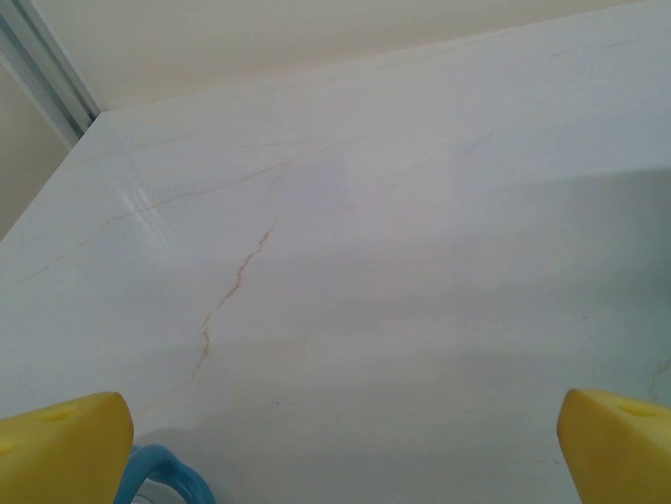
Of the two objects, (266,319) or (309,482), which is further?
(266,319)

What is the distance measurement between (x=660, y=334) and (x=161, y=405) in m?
0.205

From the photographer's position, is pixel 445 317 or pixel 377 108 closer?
pixel 445 317

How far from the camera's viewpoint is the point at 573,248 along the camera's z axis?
19.9cm

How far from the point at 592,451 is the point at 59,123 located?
0.527 metres

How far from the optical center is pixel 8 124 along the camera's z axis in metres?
0.395

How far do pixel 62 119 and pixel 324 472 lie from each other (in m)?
0.463

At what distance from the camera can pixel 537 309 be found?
0.592 feet

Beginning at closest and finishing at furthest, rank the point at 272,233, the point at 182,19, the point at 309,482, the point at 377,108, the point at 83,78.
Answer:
the point at 309,482, the point at 272,233, the point at 377,108, the point at 182,19, the point at 83,78

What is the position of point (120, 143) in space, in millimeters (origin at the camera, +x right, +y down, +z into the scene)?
(-191, -97, 378)

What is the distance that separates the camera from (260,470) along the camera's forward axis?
157 mm

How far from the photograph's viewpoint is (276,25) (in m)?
0.406

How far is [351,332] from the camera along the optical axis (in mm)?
191

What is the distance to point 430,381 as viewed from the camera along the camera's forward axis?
0.168 m

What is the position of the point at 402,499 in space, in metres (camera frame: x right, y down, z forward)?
(0.023, 0.083, 0.142)

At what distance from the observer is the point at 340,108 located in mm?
338

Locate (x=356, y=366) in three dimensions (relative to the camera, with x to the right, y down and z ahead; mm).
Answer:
(9, 48, 179)

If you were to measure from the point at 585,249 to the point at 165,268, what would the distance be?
0.723 feet

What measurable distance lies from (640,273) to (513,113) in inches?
5.73

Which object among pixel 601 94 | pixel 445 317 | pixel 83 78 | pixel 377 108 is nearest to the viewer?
pixel 445 317

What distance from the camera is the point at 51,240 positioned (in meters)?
0.293

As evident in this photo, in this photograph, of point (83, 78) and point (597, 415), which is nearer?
point (597, 415)

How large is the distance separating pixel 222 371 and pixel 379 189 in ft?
0.447
